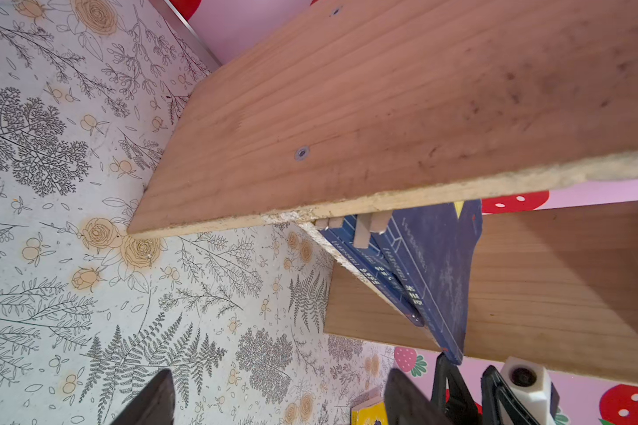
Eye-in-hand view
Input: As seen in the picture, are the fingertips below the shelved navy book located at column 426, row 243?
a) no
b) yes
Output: b
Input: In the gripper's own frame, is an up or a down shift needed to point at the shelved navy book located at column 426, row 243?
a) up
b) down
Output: b
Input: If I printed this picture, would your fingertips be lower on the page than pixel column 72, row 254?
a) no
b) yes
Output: b
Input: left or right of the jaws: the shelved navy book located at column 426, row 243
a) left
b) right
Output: b
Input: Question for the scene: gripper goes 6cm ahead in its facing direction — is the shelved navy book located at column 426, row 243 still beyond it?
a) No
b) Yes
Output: b
